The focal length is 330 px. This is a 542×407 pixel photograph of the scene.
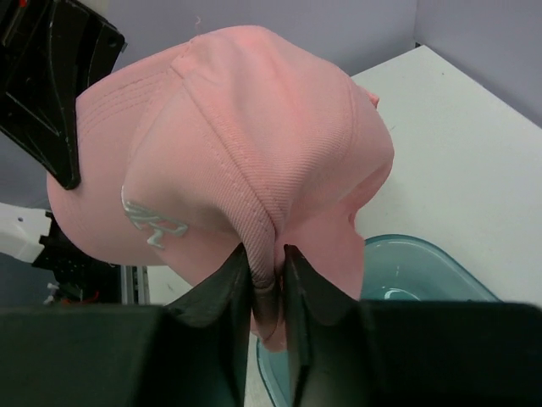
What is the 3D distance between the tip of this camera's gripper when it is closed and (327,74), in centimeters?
8.7

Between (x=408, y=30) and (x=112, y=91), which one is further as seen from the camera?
(x=408, y=30)

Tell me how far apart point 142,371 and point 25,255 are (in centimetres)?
54.7

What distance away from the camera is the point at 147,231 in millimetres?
190

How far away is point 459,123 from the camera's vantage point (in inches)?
23.02

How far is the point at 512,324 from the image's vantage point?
32mm

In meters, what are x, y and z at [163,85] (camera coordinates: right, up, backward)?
(-0.063, 0.070, -0.198)

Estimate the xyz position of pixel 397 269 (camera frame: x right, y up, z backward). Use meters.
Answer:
(0.164, -0.085, -0.424)

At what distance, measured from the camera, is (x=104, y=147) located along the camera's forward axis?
0.709 ft

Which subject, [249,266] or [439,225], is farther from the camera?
[439,225]

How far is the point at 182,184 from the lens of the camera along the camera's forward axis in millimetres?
139

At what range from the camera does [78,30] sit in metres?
0.225

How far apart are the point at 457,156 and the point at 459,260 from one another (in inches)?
7.52

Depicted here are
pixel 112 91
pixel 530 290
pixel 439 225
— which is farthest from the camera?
pixel 439 225

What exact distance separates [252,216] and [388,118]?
1.950ft

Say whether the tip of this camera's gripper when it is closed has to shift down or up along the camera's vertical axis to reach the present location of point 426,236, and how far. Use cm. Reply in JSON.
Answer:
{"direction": "down", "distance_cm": 3.0}

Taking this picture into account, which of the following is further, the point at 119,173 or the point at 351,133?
the point at 119,173

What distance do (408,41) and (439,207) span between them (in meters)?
0.475

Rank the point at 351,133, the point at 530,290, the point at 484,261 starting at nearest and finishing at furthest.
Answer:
the point at 351,133
the point at 530,290
the point at 484,261

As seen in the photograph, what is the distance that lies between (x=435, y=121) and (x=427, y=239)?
0.246 meters

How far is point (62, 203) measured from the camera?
0.772ft

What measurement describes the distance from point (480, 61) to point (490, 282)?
16.74 inches

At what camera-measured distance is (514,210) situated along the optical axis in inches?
18.42

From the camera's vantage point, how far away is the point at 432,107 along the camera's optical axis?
625mm

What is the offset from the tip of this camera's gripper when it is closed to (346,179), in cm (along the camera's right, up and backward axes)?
(3.8, 2.9, -0.2)

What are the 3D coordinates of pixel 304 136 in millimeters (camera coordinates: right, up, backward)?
(14, 27, -135)

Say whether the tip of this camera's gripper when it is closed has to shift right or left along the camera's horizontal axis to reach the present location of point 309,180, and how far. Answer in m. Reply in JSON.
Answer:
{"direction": "right", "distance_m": 0.019}
